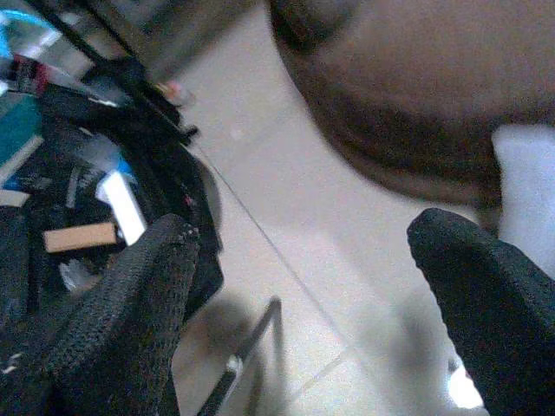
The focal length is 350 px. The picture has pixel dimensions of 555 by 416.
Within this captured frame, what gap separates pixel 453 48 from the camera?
397 mm

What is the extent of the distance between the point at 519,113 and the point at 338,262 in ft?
1.504

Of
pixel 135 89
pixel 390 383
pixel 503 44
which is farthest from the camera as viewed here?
pixel 135 89

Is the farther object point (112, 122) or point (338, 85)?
point (112, 122)

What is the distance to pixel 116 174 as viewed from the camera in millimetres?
892

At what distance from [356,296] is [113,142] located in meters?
0.697

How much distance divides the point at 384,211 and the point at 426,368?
1.023 feet

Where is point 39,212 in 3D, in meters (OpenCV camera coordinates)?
(-0.644, 0.005, 0.942)

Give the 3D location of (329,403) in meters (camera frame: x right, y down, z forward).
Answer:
(0.094, 0.364, 0.666)

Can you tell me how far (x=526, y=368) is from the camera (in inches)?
2.42

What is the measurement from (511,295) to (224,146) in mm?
1000

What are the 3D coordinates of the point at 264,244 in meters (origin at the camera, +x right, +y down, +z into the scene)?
(-0.036, 0.083, 0.850)

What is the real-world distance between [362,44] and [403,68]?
0.073m

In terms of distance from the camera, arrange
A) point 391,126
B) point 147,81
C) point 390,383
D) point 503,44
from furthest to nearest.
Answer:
point 147,81, point 390,383, point 391,126, point 503,44

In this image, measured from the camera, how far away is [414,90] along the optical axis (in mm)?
419

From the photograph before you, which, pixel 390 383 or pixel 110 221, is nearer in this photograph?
pixel 390 383

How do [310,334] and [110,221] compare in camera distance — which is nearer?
[310,334]

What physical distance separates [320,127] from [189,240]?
809 mm

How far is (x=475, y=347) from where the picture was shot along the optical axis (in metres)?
0.076

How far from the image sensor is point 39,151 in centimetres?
83.6

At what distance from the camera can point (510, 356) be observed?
0.065m

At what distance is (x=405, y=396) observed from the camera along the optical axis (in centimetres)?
62.2

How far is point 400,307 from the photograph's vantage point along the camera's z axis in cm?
68.1
